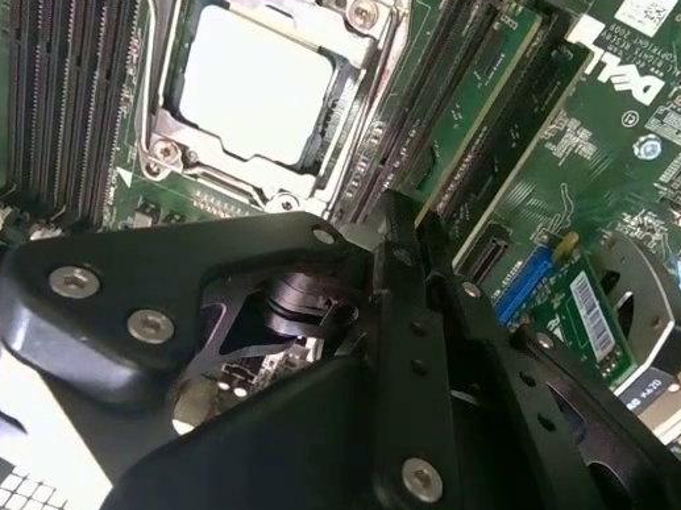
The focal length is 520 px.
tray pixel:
not in view
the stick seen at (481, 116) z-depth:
14.8 centimeters
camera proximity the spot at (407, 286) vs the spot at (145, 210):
the spot at (407, 286)
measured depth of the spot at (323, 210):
18.9 centimeters
